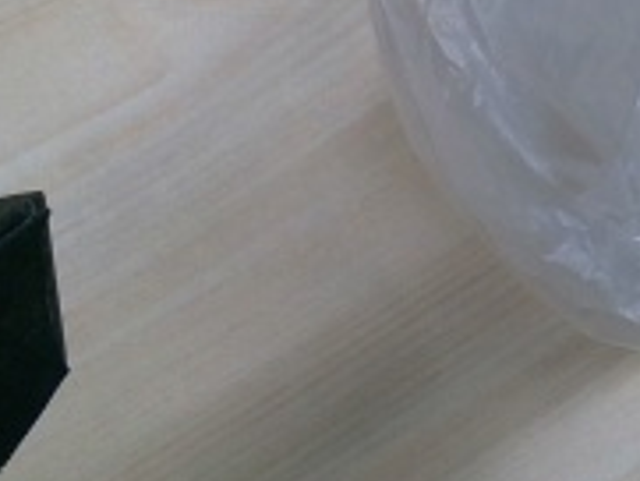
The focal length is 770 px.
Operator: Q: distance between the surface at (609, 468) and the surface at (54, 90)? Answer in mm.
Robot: ~142mm.
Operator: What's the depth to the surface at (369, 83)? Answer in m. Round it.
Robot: ~0.17m.
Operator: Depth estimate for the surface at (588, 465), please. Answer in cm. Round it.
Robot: ~15cm.
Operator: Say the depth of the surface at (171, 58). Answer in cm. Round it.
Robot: ~17cm.
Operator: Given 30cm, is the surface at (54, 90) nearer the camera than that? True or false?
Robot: True.
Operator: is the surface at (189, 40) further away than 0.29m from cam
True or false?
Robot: False.
